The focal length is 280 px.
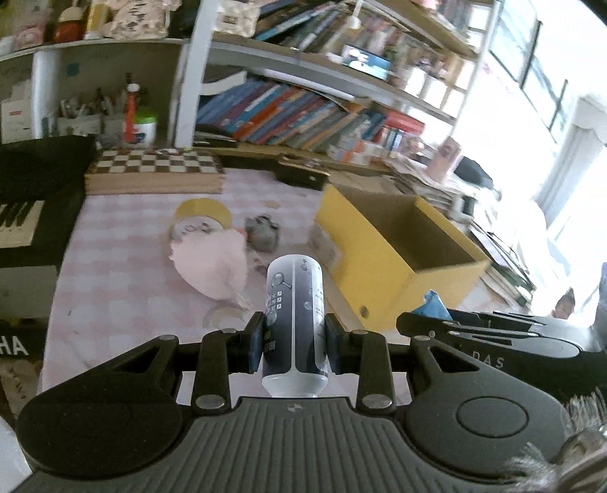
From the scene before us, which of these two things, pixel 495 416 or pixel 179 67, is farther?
pixel 179 67

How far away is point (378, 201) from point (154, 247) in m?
0.397

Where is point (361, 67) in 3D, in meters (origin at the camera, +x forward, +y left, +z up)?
(0.665, -0.195, 0.526)

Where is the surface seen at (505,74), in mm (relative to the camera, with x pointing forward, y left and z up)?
(1149, -1359, 1141)

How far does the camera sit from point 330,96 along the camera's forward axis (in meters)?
0.753

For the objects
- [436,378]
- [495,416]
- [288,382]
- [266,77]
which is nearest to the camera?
[495,416]

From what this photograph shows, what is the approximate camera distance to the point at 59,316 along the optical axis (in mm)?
246

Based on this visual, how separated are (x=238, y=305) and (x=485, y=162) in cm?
205.3

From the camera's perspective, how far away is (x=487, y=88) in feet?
3.926

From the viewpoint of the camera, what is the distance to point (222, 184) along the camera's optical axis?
554mm

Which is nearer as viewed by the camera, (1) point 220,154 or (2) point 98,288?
(2) point 98,288

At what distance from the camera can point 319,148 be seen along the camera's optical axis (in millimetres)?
853

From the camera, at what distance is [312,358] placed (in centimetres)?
12.0

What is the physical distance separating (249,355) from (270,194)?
21.60 inches

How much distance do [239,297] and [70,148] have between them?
0.513 m

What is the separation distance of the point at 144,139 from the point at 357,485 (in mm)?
757

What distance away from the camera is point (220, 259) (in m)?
0.315

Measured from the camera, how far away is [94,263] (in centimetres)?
32.7

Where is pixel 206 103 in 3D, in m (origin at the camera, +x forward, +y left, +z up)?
(0.638, 0.223, 0.386)

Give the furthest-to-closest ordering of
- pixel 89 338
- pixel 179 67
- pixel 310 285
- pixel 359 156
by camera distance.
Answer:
pixel 359 156 → pixel 179 67 → pixel 89 338 → pixel 310 285

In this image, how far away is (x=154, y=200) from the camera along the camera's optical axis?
484 mm

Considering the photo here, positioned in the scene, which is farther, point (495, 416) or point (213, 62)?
point (213, 62)

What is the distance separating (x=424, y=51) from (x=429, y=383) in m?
1.066
